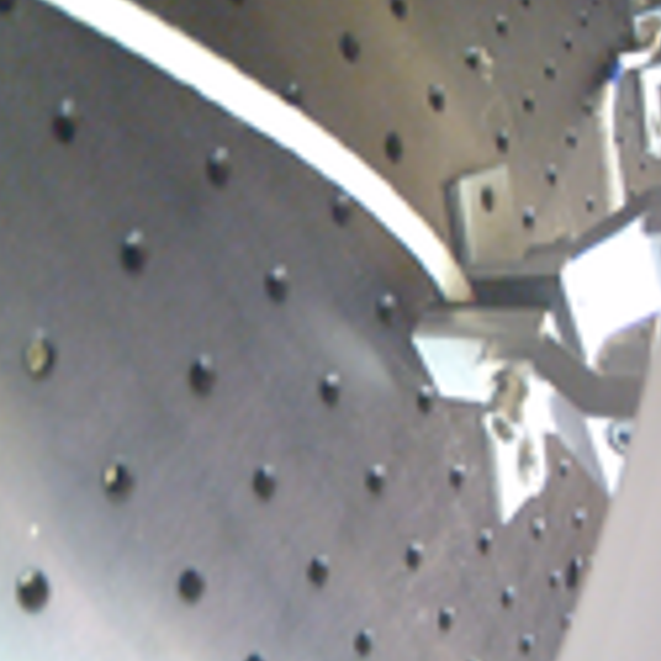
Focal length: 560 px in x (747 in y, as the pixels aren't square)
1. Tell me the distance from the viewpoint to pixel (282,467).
128 mm from the camera.
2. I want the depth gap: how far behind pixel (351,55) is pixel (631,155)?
115 mm, approximately.
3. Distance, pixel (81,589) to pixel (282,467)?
Best guess: 50 mm.
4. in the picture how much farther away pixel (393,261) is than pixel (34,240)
About 56 mm further away.
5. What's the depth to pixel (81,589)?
99 mm.
